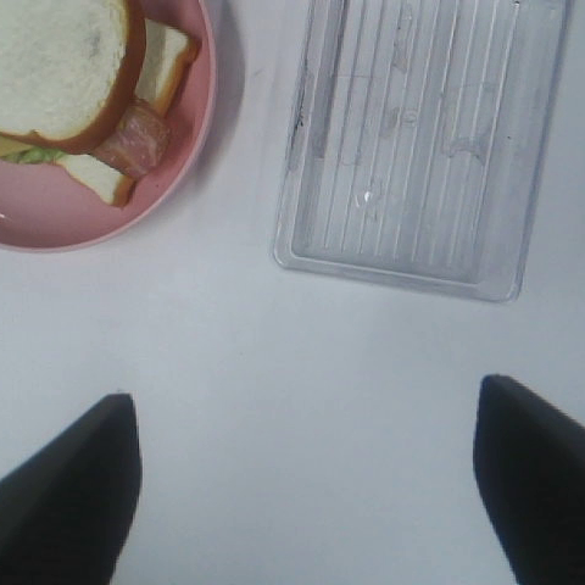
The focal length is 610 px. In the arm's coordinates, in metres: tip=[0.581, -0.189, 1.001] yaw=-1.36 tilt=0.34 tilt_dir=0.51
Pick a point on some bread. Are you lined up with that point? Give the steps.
Bread: pixel (42, 72)
Spot straight below the gripper: (328, 308)
Error right in the picture ≈ -0.147 m
Error up in the picture ≈ 0.125 m
Picture right, in the arm's axes = (cos(yaw), sin(yaw)) = (cos(-1.36), sin(-1.36)) = (0.209, -0.978)
Picture up, in the arm's axes = (-sin(yaw), cos(yaw)) = (0.978, 0.209)
Move = error right * picture right + error up * picture up = -0.147 * (0.209, -0.978) + 0.125 * (0.978, 0.209) = (0.092, 0.170) m
Target = tip + move = (0.581, -0.189) + (0.092, 0.170) = (0.673, -0.019) m
Distance to move = sqrt(0.092^2 + 0.170^2) = 0.193 m
Lined up (within 0.02 m)? 0.193 >= 0.02, so no
